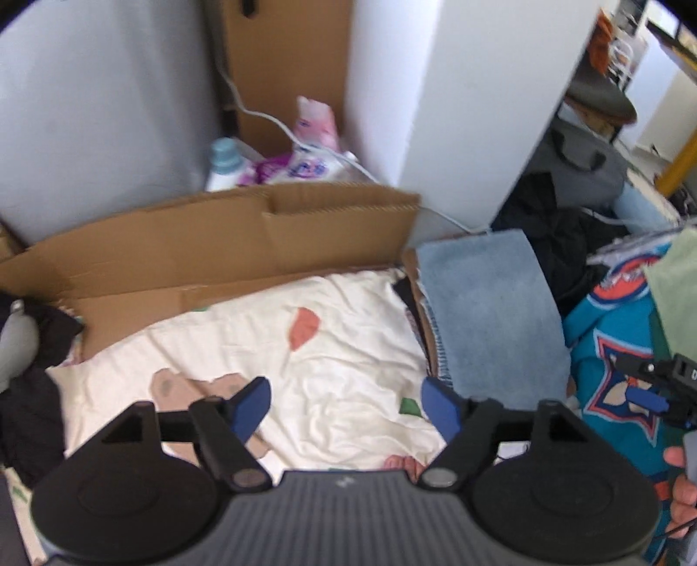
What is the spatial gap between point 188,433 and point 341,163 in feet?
1.418

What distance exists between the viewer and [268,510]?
5.0 centimetres

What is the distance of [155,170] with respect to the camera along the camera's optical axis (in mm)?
402

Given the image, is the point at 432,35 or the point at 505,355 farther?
the point at 505,355

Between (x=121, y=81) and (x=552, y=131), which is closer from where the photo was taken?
(x=121, y=81)

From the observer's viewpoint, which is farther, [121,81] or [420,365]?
[420,365]

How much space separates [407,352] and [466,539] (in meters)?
0.459

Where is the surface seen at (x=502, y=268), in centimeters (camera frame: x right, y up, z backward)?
(23.8, 5.4, -43.9)

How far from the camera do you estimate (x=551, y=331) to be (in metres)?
0.423

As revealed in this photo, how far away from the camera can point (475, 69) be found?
0.305 meters

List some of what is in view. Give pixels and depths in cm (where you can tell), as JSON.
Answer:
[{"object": "white cable", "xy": [286, 130]}, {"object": "bottle", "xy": [225, 163], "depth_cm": 44.9}, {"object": "cream printed sheet", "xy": [314, 370], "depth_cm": 48.9}, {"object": "teal printed garment", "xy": [619, 348], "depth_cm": 34.7}, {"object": "cardboard box", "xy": [209, 244], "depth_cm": 47.6}]

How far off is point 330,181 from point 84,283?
1.782ft

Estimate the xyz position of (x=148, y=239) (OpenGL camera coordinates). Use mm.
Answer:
(-318, 107, -445)

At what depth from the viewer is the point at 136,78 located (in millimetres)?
288

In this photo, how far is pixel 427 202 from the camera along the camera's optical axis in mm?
528

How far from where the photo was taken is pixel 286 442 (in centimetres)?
44.6

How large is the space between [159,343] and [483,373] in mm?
514

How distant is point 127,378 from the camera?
0.458 metres
